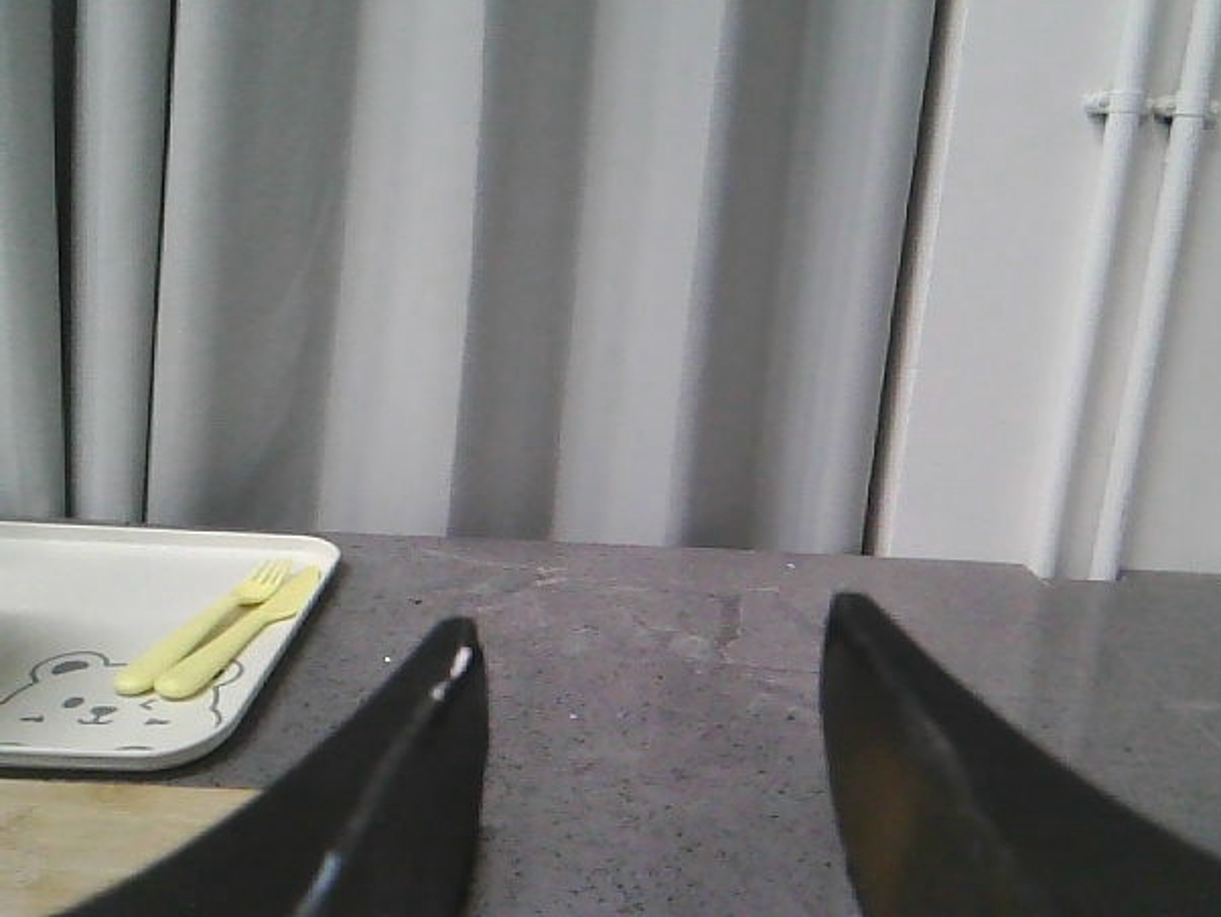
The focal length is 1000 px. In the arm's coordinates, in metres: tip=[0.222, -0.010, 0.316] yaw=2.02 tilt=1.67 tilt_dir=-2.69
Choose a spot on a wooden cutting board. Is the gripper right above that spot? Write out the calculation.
Wooden cutting board: at (74, 836)
Going straight down, the gripper lands: below the image
Gap right in the image ≈ -0.214 m
Gap up in the image ≈ 0.222 m
Image right, in the arm's axes = (cos(yaw), sin(yaw)) = (cos(2.02), sin(2.02)) = (-0.434, 0.901)
Image up, in the arm's axes = (-sin(yaw), cos(yaw)) = (-0.901, -0.434)
Move = gap right × image right + gap up × image up = -0.214 × (-0.434, 0.901) + 0.222 × (-0.901, -0.434) = (-0.107, -0.289) m
Goal = tip + move = (0.222, -0.010) + (-0.107, -0.289) = (0.115, -0.299) m
Length of the move = √((-0.107)² + (-0.289)²) = 0.308 m
Lined up (within 0.02 m)? 0.308 ≥ 0.02, so no
